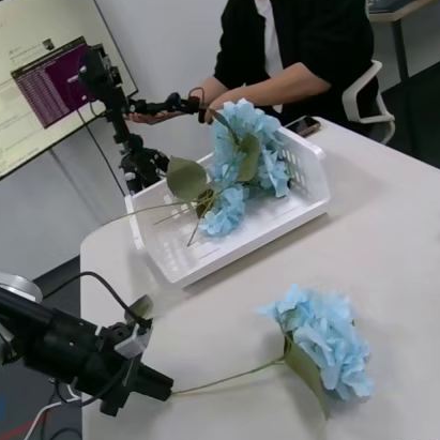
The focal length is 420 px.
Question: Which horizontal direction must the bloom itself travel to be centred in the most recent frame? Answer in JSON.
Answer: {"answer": "left"}

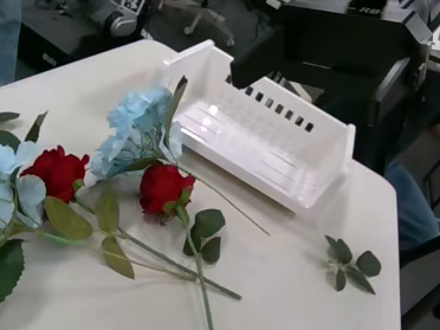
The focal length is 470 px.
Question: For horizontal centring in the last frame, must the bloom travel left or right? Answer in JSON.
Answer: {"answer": "right"}

